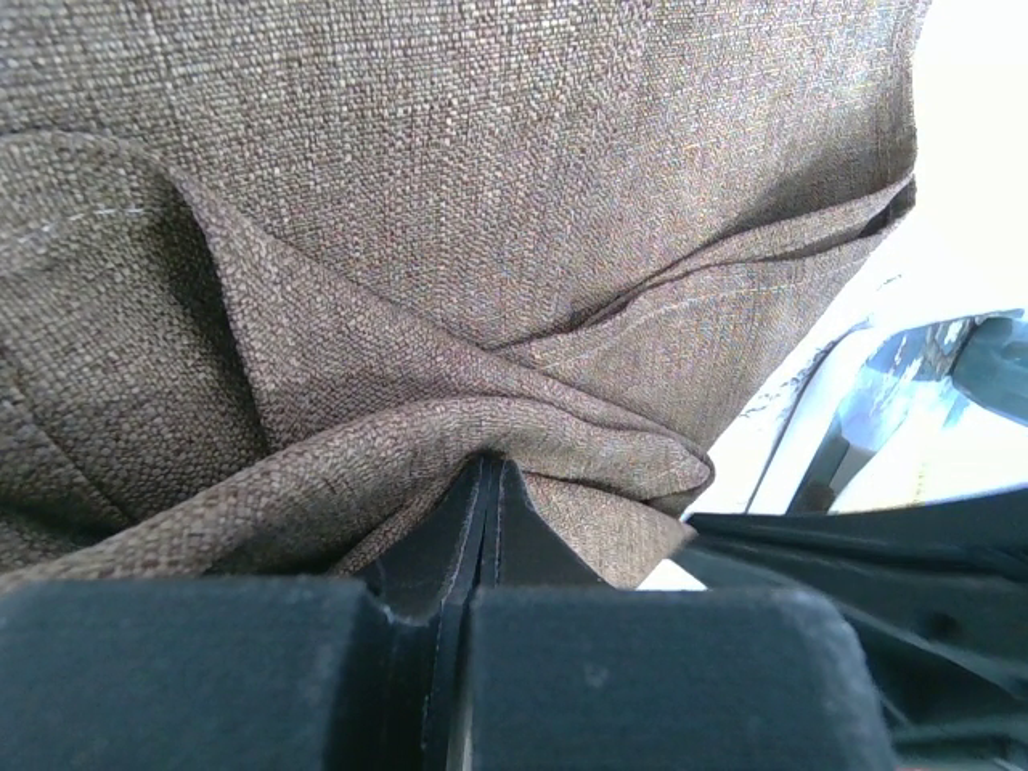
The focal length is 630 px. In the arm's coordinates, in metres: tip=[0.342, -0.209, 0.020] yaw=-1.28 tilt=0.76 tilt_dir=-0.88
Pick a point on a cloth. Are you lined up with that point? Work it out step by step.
Cloth: at (330, 249)
Going straight down, the gripper lands at: (480, 463)
Error right in the picture ~ -0.028 m
Error up in the picture ~ 0.061 m
Picture right, in the arm's axes = (cos(yaw), sin(yaw)) = (cos(-1.28), sin(-1.28)) = (0.287, -0.958)
Picture up, in the arm's axes = (-sin(yaw), cos(yaw)) = (0.958, 0.287)
Move = error right * picture right + error up * picture up = -0.028 * (0.287, -0.958) + 0.061 * (0.958, 0.287) = (0.050, 0.044) m
New position = tip + move = (0.342, -0.209) + (0.050, 0.044) = (0.392, -0.165) m
Distance to move = sqrt(0.050**2 + 0.044**2) = 0.067 m
Lined up (within 0.02 m)? 0.067 >= 0.02, so no
